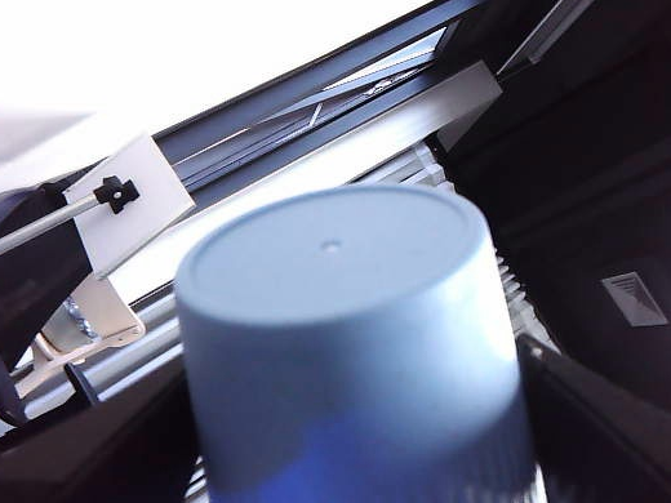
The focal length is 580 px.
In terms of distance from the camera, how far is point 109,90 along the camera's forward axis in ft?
3.942

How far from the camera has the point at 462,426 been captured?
3.76 inches

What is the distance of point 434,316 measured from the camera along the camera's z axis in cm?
9.2

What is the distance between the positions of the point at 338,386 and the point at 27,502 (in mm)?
42

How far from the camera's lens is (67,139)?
1312 mm

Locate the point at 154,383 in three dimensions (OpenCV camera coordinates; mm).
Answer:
(-33, 24, 109)

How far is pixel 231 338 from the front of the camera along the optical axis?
0.307ft

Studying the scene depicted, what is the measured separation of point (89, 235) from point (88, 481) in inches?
46.00

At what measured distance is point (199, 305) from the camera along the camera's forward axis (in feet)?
0.317

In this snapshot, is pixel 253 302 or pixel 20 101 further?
pixel 20 101

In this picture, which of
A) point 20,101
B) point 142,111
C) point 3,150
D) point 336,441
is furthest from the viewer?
point 142,111

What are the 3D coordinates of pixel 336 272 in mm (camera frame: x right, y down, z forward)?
(0, 4, 97)

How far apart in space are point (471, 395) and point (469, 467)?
0.012 m

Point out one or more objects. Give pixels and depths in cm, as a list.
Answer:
- blue cup (342, 341): 9.0 cm

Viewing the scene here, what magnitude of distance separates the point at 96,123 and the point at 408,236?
1.342m

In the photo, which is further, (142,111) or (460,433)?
(142,111)

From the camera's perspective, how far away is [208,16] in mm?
1164

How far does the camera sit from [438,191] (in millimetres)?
114
